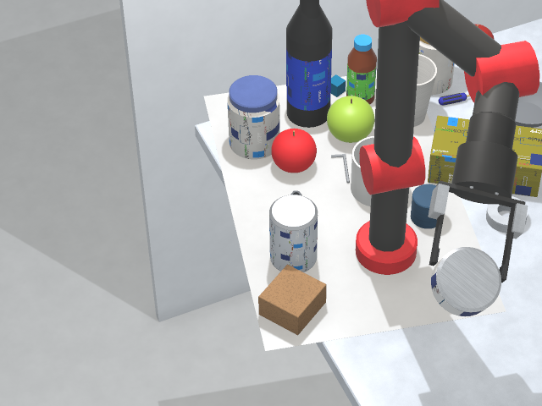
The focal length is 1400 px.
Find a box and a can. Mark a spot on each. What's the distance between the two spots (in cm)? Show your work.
Box: pixel (292, 299), depth ≈ 208.8 cm
Can: pixel (466, 282), depth ≈ 176.3 cm
Difference in the image plane ≈ 21.9 cm
Depth difference = 208.8 - 176.3 = 32.5 cm
Distance = √(difference in the image plane² + depth difference²) = √(21.9² + 32.5²) = 39.2 cm
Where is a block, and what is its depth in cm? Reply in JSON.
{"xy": [337, 85], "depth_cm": 244.1}
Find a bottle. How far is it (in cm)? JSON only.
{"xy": [362, 69], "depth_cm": 237.7}
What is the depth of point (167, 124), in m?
2.868
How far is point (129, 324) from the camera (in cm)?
329.9
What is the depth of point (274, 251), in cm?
215.8
